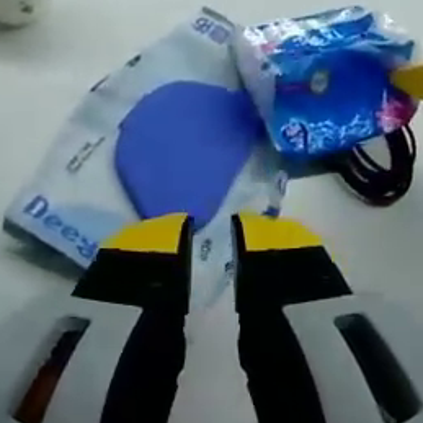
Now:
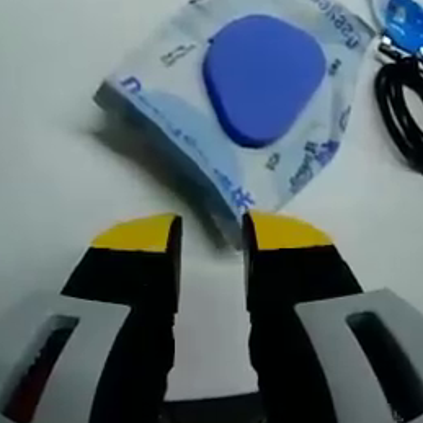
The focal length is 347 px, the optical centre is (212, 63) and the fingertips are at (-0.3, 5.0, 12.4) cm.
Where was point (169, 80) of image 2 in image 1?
[78, 188]
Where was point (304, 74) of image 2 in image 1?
[230, 139]
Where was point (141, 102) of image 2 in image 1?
[49, 225]
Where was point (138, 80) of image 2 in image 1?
[44, 198]
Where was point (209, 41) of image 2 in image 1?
[119, 128]
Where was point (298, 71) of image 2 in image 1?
[222, 137]
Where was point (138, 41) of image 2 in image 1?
[39, 152]
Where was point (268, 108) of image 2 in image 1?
[193, 190]
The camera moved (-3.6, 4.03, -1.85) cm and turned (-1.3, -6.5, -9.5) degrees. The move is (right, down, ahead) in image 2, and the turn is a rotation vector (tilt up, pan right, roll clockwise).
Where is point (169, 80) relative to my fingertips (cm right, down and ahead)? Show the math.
Match in image 1: (78, 188)
Lens distortion: too large to triangulate
Depth: about 18.7 cm
Right of the camera = (x - centre x) * depth / focal length = (169 - 212) * 18.7 / 347 = -2.3 cm
Down from the camera = (y - centre y) * depth / focal length = (80 - 63) * 18.7 / 347 = 0.9 cm
Offset = (right, down, depth) - fingertips = (-2.3, 0.9, 18.7) - (-0.3, 5.0, 12.4) = (-2.0, -4.1, 6.3) cm
Would the fingertips close on that exact spot? no
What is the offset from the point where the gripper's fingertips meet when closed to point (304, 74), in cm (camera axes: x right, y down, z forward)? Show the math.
Match in image 1: (230, 139)
Lens distortion: small
With the camera's turn undone = (230, 139) rotated by (1.3, 6.5, 9.5) degrees = (257, 137)
Disparity in y = 137 - 74 = 63 px
Pixels from centre = 137 - 63 = 74 px
Depth = (focal length * move down - pixels from centre * move ahead) / disparity = (347 * 4.03 - 74 * (-1.85)) / 63 = (1398.41 - (-136.9)) / 63 = 1535.31 / 63 = 24.4 cm
Right of the camera: about 6.7 cm
Down from the camera: about 0.8 cm
Offset = (right, down, depth) - fingertips = (6.7, 0.8, 24.4) - (-0.3, 5.0, 12.4) = (7.0, -4.2, 12.0) cm
Would the fingertips close on that exact spot? no
